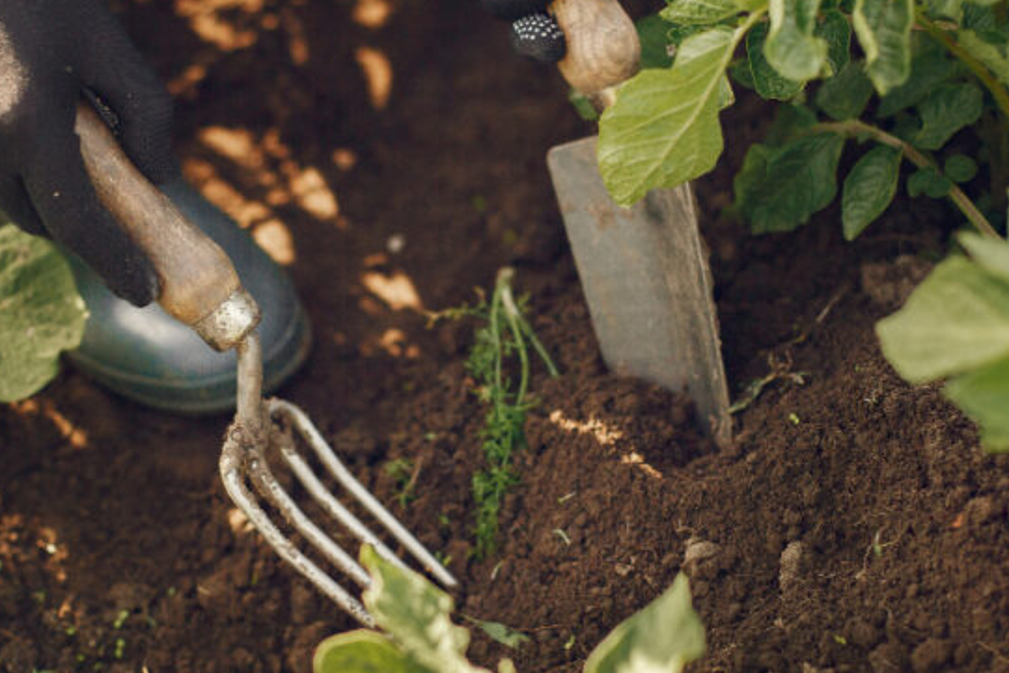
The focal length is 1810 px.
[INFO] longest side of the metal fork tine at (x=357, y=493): 119 mm
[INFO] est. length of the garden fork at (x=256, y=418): 255 mm
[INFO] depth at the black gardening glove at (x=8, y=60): 739 mm
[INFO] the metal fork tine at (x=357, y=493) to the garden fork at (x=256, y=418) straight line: 63 mm
